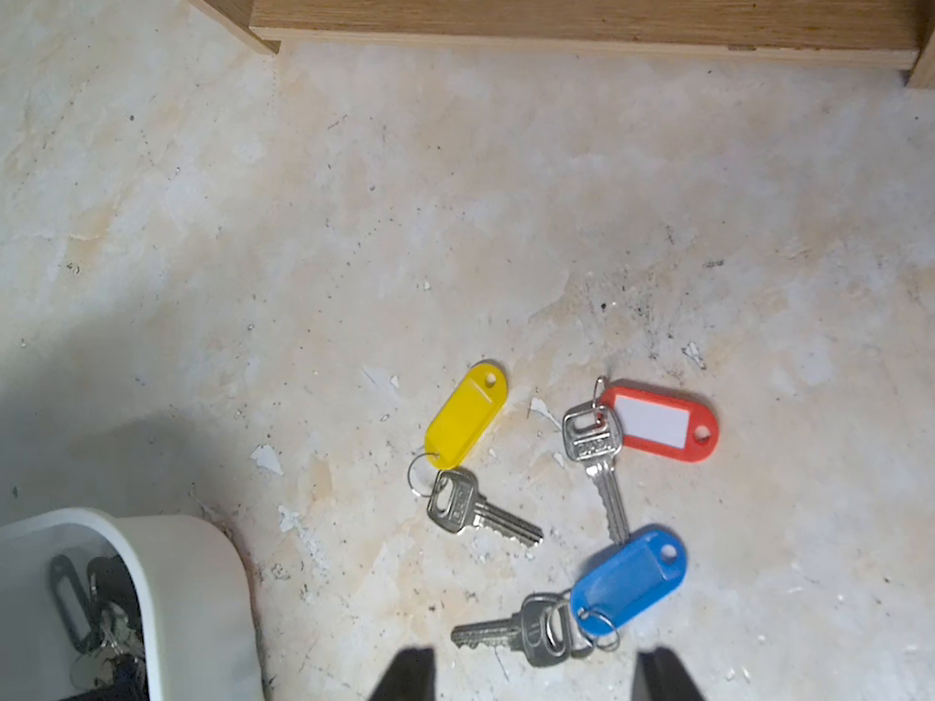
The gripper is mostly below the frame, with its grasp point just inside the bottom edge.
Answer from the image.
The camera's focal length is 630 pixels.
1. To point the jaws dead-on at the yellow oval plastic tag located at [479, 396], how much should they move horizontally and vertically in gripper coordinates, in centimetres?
left by 1.4; down by 5.8
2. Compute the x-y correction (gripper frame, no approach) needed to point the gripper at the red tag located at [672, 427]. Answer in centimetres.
right by 6.2; down by 5.3
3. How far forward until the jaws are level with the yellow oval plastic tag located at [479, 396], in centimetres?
16.9
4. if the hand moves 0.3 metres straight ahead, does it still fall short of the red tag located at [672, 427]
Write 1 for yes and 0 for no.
0
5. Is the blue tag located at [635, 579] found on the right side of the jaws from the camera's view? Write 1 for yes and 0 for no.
1
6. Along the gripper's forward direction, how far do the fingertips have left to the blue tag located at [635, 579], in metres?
0.114
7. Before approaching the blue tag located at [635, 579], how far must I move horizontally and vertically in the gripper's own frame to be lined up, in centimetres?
right by 4.7; down by 10.0
